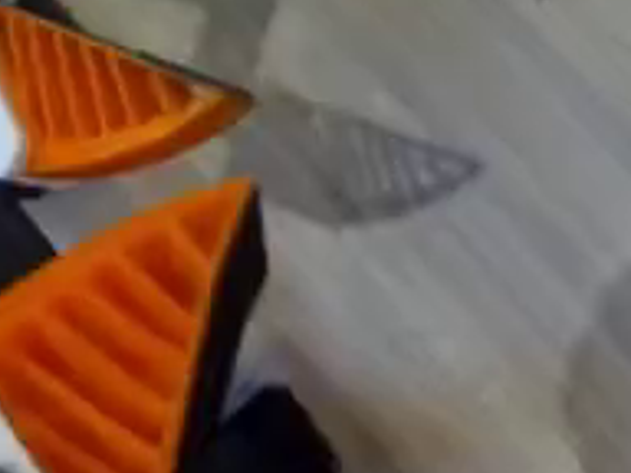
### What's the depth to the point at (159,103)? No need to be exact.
approximately 31 centimeters

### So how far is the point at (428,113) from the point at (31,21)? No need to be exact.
approximately 19 centimeters

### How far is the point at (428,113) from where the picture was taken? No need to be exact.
approximately 47 centimeters

